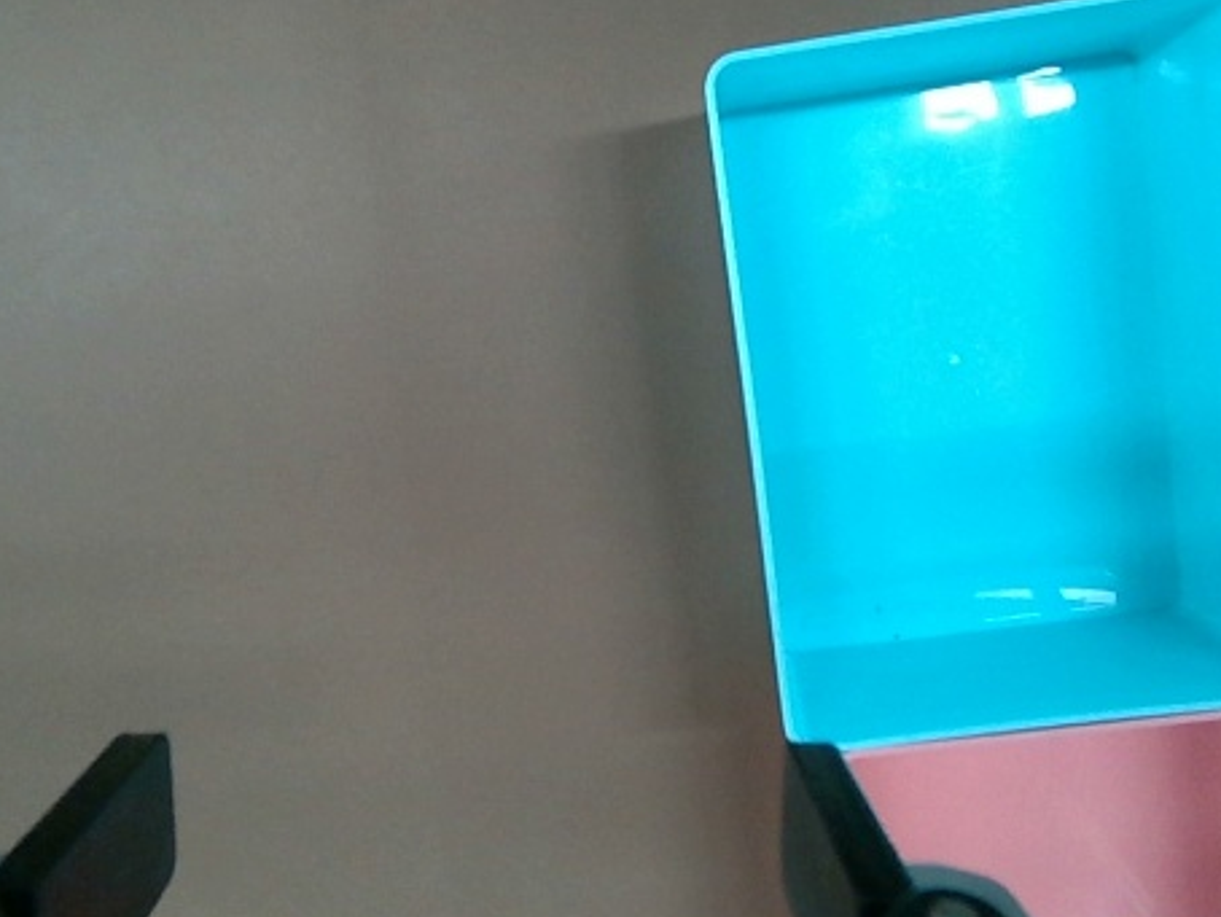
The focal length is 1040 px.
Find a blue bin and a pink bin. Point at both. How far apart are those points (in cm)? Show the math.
Blue bin: pixel (1012, 227), depth ≈ 54.6 cm
Pink bin: pixel (1208, 824), depth ≈ 57.2 cm
Difference across the image ≈ 34.9 cm
Depth difference = 57.2 - 54.6 = 2.6 cm
Straight-line distance = sqrt(difference across the image^2 + depth difference^2) = sqrt(34.9^2 + 2.6^2) = 35.0 cm
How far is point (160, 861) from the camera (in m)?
0.145
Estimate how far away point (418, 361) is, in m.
0.574
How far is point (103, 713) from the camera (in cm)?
60.9
